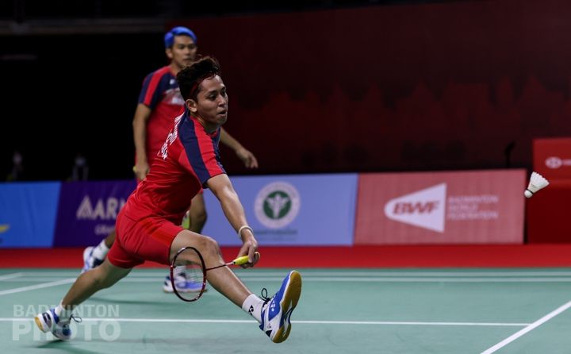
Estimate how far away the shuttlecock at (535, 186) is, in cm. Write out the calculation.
Opposite edges: (524, 195), (547, 180)
Actual span ≈ 14.3 cm
Span in pixels = √((547 - 524)² + (195 - 180)²) = 27 px
Focal length ≈ 1540 px
Depth = focal length · actual span / span in pixels = 1540 · 14.3 / 27 = 815.6 cm
